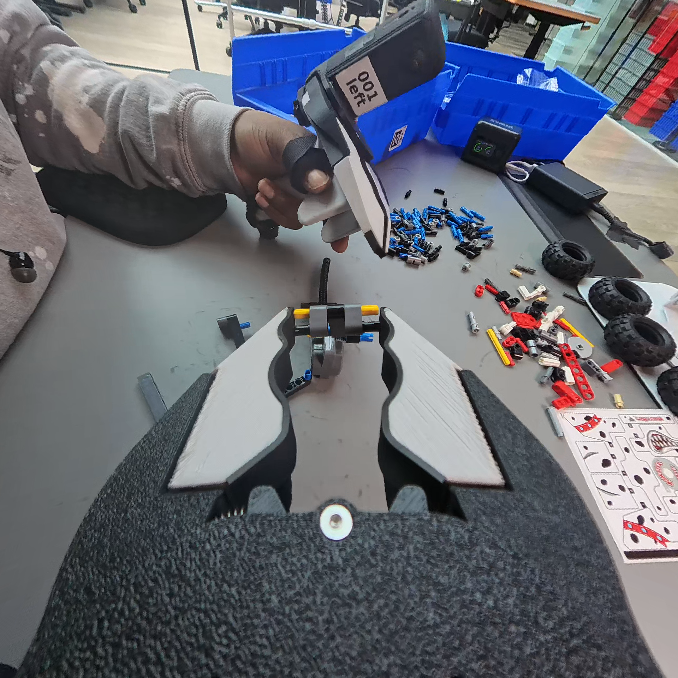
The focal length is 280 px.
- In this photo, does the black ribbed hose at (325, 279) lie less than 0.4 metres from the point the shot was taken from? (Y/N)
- Y.
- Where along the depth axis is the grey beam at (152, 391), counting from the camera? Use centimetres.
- 19.8 centimetres.
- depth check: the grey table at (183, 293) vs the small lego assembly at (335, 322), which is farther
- The grey table.
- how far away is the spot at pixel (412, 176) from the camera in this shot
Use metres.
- 0.448 metres.
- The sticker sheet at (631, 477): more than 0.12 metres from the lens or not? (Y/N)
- Y.
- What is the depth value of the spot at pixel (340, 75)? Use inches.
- 9.1 inches.
